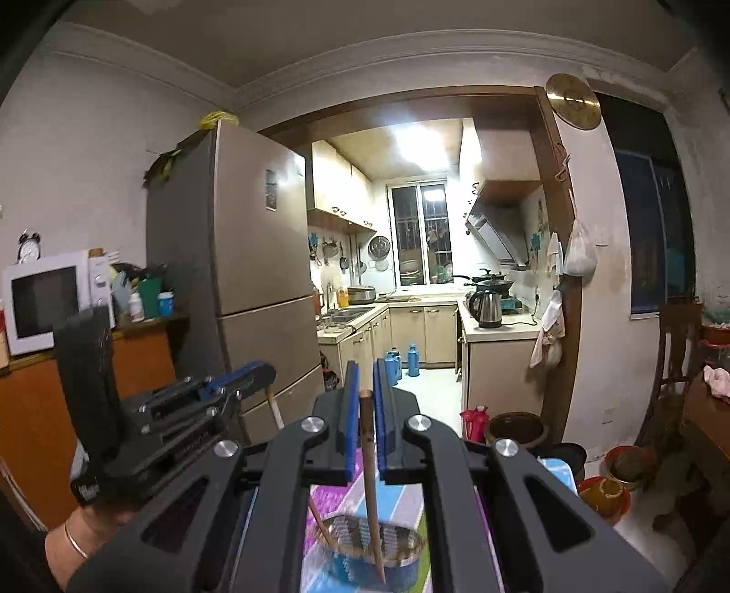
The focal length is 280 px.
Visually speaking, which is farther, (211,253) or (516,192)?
(516,192)

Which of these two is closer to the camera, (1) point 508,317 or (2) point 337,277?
(1) point 508,317

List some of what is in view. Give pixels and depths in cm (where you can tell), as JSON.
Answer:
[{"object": "striped tablecloth", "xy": [402, 497], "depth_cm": 49.6}, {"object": "tall fridge", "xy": [255, 273], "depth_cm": 96.6}, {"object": "microwave", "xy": [45, 302]}, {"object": "blue basket", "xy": [402, 567]}]

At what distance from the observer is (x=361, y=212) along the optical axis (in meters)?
2.89

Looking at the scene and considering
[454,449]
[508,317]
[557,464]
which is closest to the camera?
[454,449]

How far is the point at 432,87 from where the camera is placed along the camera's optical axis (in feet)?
3.64

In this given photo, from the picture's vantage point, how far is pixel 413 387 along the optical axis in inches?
105.60

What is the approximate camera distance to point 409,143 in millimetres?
2288

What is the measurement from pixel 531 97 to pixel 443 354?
8.696 feet

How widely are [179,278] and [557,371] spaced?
1.89 metres

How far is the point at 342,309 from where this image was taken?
117.25 inches

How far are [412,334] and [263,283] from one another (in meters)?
2.33

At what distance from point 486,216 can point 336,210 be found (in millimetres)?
1214

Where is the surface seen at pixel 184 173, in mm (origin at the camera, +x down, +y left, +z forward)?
(-505, 716, 841)

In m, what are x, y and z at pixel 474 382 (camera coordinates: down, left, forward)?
(0.480, -0.648, 1.554)

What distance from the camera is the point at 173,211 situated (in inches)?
34.95

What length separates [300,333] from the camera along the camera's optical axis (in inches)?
48.18

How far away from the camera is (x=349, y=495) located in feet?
1.69
